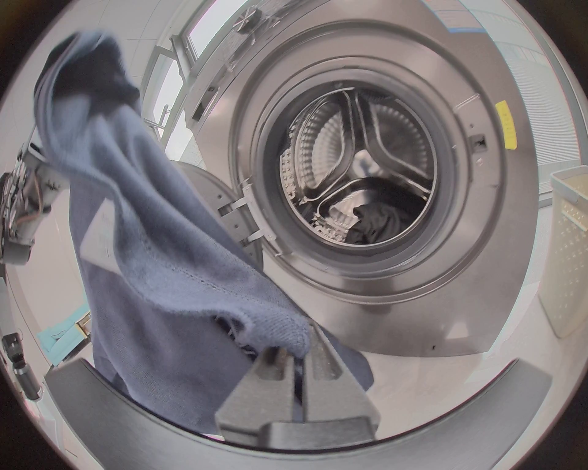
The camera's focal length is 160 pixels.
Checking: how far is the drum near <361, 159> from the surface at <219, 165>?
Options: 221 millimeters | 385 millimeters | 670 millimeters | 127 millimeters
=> 385 millimeters
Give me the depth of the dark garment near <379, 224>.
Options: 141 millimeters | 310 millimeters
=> 310 millimeters
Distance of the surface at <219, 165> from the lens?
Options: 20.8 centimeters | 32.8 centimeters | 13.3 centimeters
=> 32.8 centimeters
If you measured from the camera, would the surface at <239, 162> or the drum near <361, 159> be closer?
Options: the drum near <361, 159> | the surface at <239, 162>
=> the surface at <239, 162>
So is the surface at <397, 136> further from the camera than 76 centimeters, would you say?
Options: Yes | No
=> No
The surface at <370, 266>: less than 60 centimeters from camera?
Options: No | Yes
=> Yes
